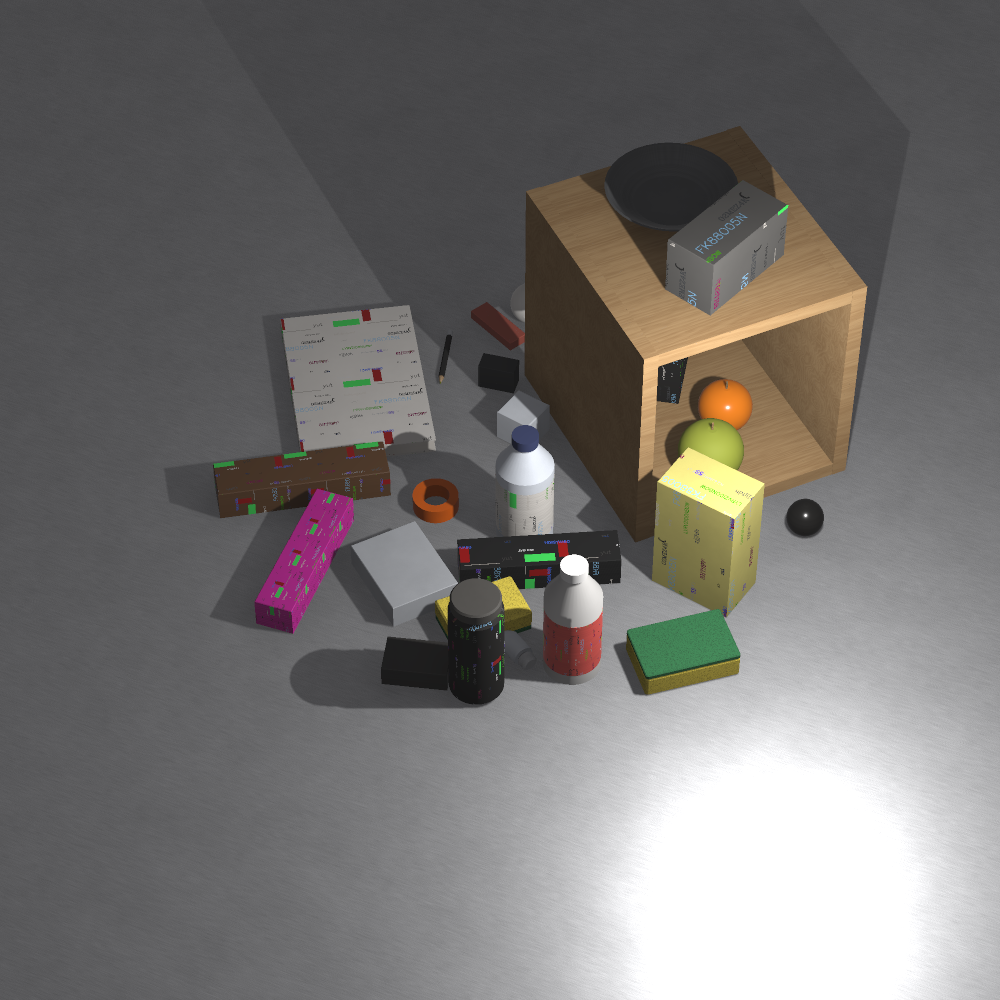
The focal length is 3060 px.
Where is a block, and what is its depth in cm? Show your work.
Position in the image: (498, 373)
Opposite edges: (478, 369), (518, 377)
Apparent size = sqrt((518 - 478)^2 + (377 - 369)^2) = 41 px
True size: about 4.9 cm
Depth = focal length * true size / apparent size = 3060 * 4.9 / 41 = 365.7 cm
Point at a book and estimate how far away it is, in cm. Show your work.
Position in the image: (358, 381)
Opposite edges: (291, 395), (422, 375)
Apparent size = sqrt((422 - 291)^2 + (395 - 375)^2) = 133 px
True size: about 15.7 cm
Depth = focal length * true size / apparent size = 3060 * 15.7 / 133 = 361.2 cm
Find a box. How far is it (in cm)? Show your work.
Position in the image: (726, 247)
Opposite edges: (670, 292), (781, 201)
Apparent size = sqrt((781 - 670)^2 + (292 - 201)^2) = 144 px
True size: about 15.6 cm
Depth = focal length * true size / apparent size = 3060 * 15.6 / 144 = 331.5 cm
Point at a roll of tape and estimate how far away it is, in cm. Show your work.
Position in the image: (435, 510)
Opposite edges: (413, 500), (458, 500)
Apparent size = 458 - 413 = 45 px
True size: about 5.1 cm
Depth = focal length * true size / apparent size = 3060 * 5.1 / 45 = 346.8 cm
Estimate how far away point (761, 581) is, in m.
3.432
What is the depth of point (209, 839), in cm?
318.8
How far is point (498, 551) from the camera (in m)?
3.409
